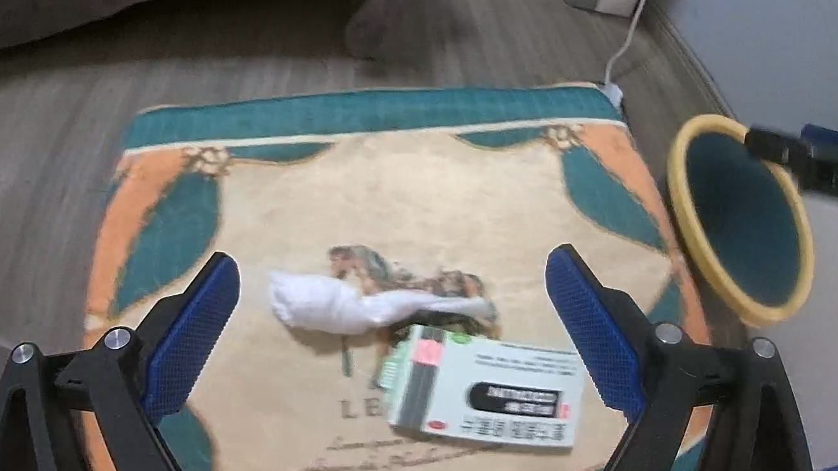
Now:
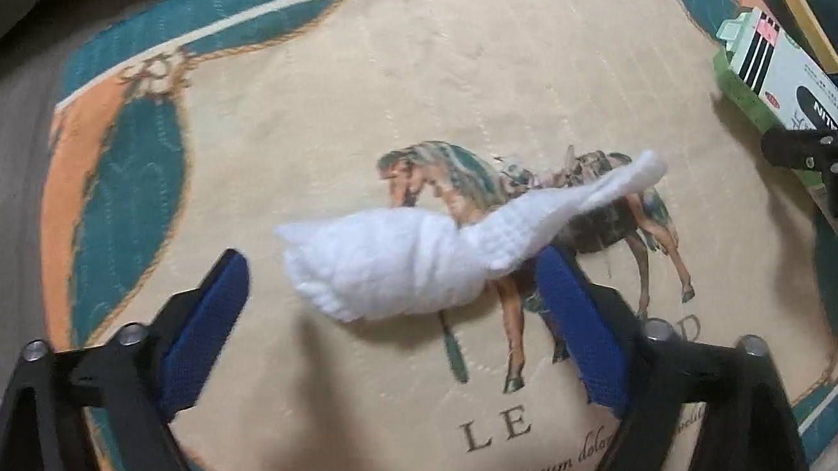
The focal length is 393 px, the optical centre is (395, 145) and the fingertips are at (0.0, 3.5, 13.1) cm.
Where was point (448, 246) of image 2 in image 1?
[351, 304]
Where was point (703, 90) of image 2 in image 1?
[554, 243]
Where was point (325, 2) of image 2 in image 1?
[321, 145]
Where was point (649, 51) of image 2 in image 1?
[520, 213]
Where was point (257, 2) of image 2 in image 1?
[280, 133]
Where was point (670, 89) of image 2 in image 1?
[527, 240]
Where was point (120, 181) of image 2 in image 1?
[171, 220]
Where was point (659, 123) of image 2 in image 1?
[509, 260]
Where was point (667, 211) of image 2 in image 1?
[497, 314]
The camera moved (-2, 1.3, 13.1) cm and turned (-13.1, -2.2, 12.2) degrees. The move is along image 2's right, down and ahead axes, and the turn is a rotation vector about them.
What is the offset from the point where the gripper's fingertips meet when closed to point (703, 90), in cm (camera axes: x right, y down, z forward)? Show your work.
Same point in image 1: (554, 243)
Lens distortion: too large to triangulate
Estimated depth ≈ 16.2 cm
Right of the camera ≈ 16.6 cm
Down from the camera ≈ -3.0 cm
Offset = (right, down, depth) - fingertips = (16.6, -3.0, 16.2) - (0.0, 3.5, 13.1) = (16.6, -6.5, 3.1) cm
Would closing now pinch that exact spot? no
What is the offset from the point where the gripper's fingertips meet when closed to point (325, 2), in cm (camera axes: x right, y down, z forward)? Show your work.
Same point in image 1: (321, 145)
Lens distortion: too large to triangulate
Estimated depth ≈ 19.5 cm
Right of the camera ≈ -3.7 cm
Down from the camera ≈ -7.5 cm
Offset = (right, down, depth) - fingertips = (-3.7, -7.5, 19.5) - (0.0, 3.5, 13.1) = (-3.7, -11.0, 6.4) cm
Would closing now pinch that exact spot? no
